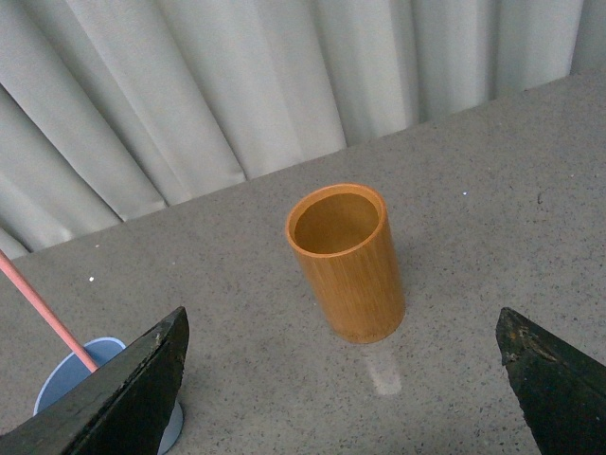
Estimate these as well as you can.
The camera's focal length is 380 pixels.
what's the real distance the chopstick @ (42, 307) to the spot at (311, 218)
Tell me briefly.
Close to 22.6 cm.
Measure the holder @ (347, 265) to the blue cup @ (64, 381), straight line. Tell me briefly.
I get 24.6 cm.
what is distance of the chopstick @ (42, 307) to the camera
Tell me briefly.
Roughly 29.2 cm.
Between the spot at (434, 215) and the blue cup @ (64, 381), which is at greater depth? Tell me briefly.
Looks like the spot at (434, 215).
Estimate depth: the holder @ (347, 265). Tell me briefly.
Roughly 28.3 cm.
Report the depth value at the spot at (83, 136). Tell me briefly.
It's roughly 51.3 cm from the lens.
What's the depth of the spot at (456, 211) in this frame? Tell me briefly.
Somewhere near 43.6 cm.
